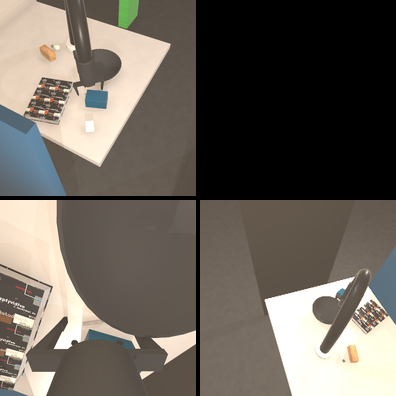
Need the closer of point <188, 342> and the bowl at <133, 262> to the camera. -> The bowl at <133, 262>
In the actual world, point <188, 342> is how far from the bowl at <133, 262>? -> Roughly 183 mm
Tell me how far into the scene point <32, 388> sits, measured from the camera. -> Roughly 184 mm
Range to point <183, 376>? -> Roughly 364 mm
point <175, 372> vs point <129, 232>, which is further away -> Point <175, 372>
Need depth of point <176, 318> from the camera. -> Roughly 101 mm
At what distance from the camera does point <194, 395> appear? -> Roughly 316 mm
